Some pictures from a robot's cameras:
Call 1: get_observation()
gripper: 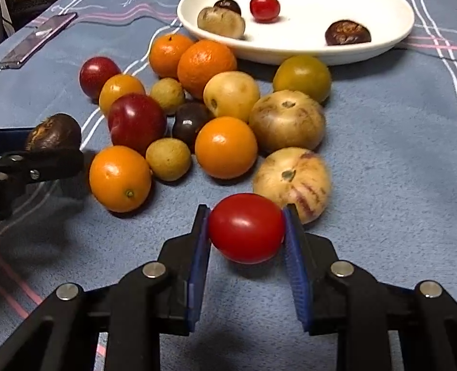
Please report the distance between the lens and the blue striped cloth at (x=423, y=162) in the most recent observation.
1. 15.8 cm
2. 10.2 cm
1. 15.8 cm
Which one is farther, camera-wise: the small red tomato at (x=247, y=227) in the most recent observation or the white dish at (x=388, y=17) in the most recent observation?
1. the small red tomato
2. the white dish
2. the white dish
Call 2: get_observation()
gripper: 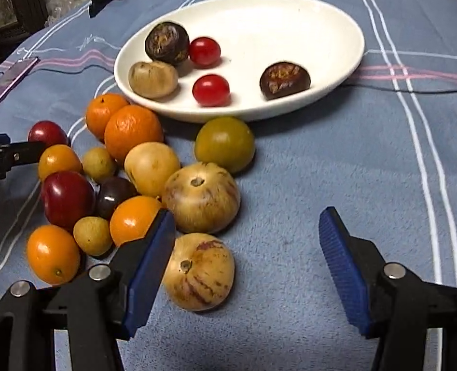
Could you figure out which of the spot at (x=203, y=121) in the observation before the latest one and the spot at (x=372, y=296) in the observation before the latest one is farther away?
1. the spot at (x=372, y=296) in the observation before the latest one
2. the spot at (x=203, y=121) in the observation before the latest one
2. the spot at (x=203, y=121) in the observation before the latest one
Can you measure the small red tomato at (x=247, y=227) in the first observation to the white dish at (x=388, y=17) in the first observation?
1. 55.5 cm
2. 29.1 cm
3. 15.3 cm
2. 29.1 cm
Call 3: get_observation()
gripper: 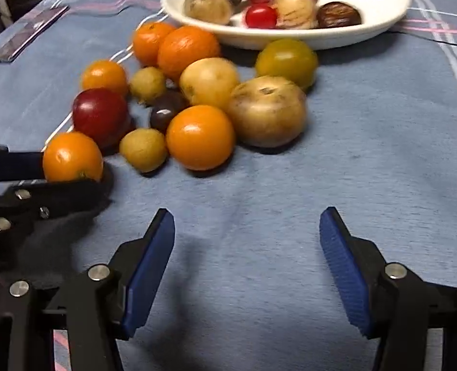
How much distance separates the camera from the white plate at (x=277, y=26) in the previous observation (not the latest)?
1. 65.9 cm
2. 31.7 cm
2. 31.7 cm
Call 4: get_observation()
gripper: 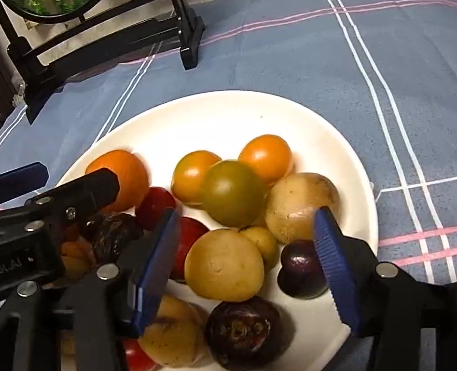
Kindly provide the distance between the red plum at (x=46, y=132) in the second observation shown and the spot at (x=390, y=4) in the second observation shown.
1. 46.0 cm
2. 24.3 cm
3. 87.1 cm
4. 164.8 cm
1. 46.0 cm
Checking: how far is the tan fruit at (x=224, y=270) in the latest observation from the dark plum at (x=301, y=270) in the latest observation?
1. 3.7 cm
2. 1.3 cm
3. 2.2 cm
1. 3.7 cm
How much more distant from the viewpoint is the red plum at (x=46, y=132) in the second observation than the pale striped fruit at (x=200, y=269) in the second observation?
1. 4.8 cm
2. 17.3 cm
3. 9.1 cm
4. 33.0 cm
3. 9.1 cm
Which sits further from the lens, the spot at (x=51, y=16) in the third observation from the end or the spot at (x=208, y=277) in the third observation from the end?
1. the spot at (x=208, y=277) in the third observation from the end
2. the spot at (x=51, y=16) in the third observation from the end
2. the spot at (x=51, y=16) in the third observation from the end
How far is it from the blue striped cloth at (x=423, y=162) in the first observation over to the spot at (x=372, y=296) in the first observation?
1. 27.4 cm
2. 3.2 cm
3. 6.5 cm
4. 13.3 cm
4. 13.3 cm
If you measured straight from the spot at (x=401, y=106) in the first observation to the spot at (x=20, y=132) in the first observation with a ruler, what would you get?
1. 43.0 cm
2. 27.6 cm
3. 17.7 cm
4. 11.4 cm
2. 27.6 cm
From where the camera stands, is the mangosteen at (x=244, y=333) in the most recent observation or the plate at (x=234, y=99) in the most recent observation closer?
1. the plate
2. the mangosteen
2. the mangosteen
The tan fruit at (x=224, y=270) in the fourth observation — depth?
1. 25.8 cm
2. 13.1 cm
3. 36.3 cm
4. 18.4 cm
2. 13.1 cm
